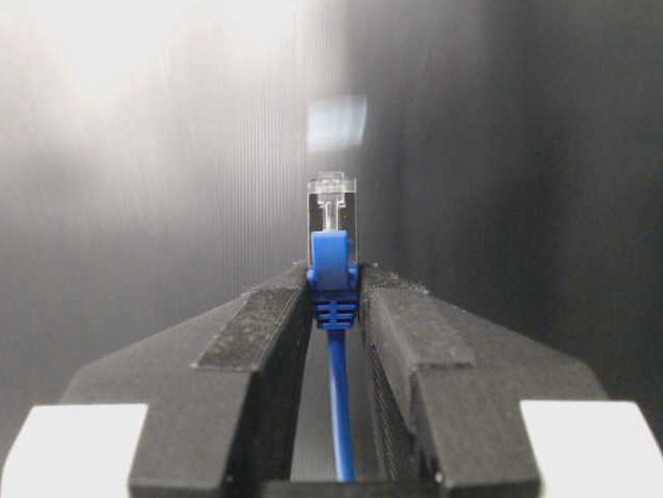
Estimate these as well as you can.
how far between the surface at column 162, row 130 and the surface at column 77, row 271
Tell me briefly. -> They're about 0.056 meters apart.
I'd like the distance from the camera to the surface at column 569, row 338. Tell me briefly. -> Estimated at 0.207 meters.
Kindly provide the distance between the surface at column 26, row 305 and the surface at column 639, row 138. Tell me briefly. -> Around 0.207 meters.
Report the depth value at the surface at column 77, row 271. Tell me briefly. -> Roughly 0.230 meters.
The surface at column 16, row 270 is how far from the camera? Tell me briefly. -> I'd say 0.231 meters.
I'd like to know the distance between the surface at column 515, row 123 and the surface at column 569, row 338. Tell me briefly. -> Just about 0.071 meters.
